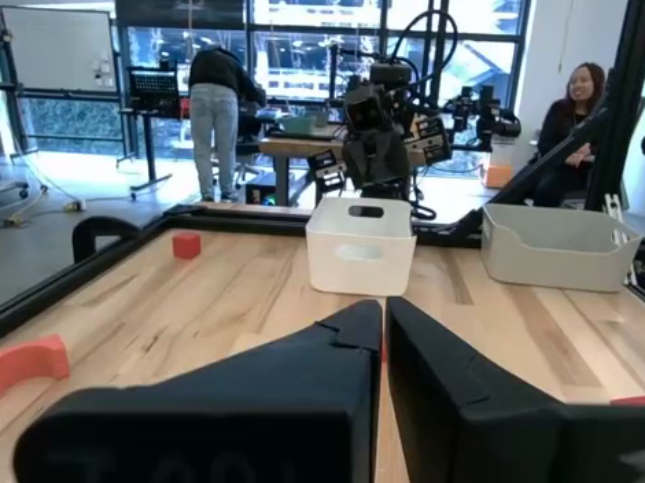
- Relative to the gripper, how far over to the left or right is the orange block at (30, 360)?
1. right 277 mm
2. left 277 mm
- 2
- Still short of the orange block at (30, 360) after the jaws advance 400 mm straight ahead?
1. No
2. Yes
- 1
